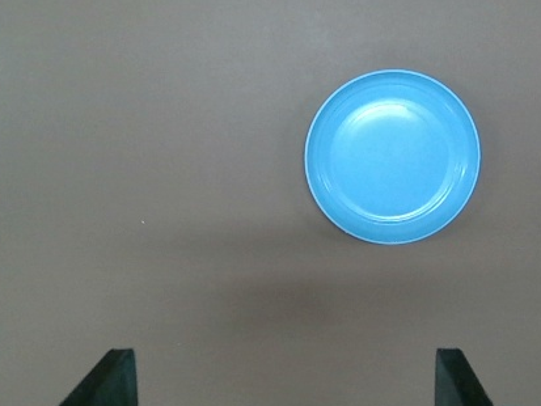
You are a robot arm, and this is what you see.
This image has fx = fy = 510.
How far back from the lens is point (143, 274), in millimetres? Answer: About 635 mm.
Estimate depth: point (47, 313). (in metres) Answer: The depth is 0.655 m.
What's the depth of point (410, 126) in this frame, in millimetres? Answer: Roughly 564 mm.
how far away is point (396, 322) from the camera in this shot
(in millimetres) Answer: Estimated at 614 mm.
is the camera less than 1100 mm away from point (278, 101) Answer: yes
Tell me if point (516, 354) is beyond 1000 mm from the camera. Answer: no
